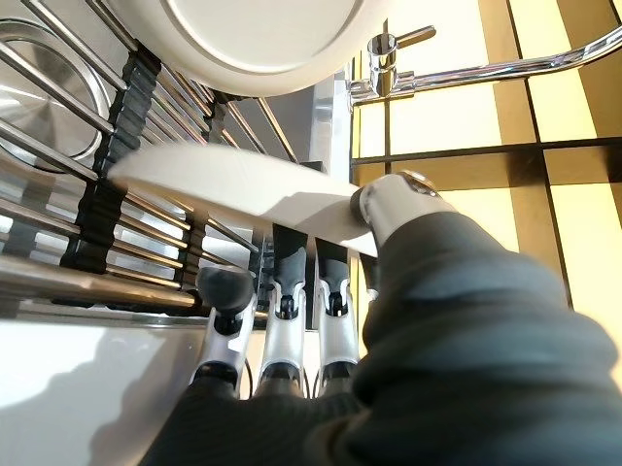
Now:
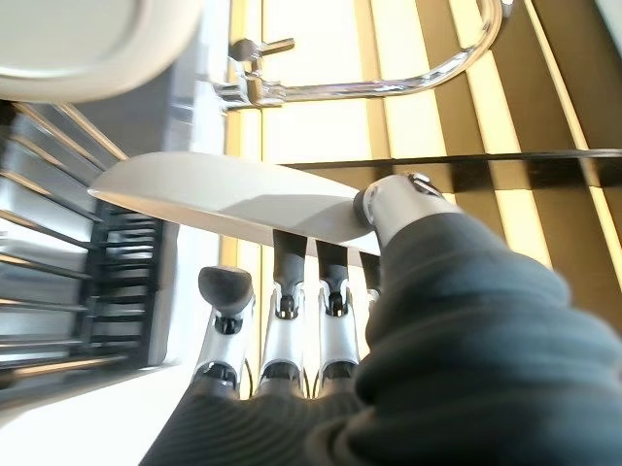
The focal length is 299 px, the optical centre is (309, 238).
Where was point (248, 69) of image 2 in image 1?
[383, 62]
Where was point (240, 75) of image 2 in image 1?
[374, 69]
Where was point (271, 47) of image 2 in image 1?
[409, 37]
